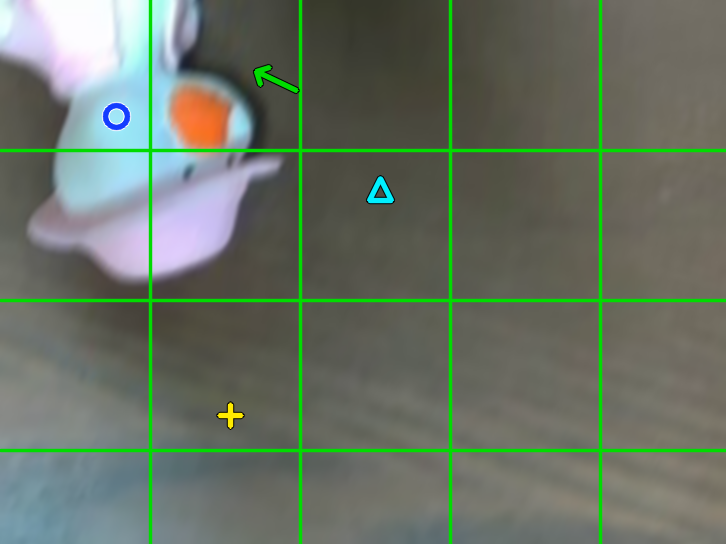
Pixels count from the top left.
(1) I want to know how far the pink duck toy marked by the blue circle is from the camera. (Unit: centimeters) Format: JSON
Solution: {"value_cm": 24.6}
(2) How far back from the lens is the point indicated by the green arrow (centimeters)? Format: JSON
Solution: {"value_cm": 30.6}
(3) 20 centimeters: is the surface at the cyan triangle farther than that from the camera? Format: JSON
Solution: {"value": true}
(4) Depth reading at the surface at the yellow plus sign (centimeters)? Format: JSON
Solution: {"value_cm": 29.2}
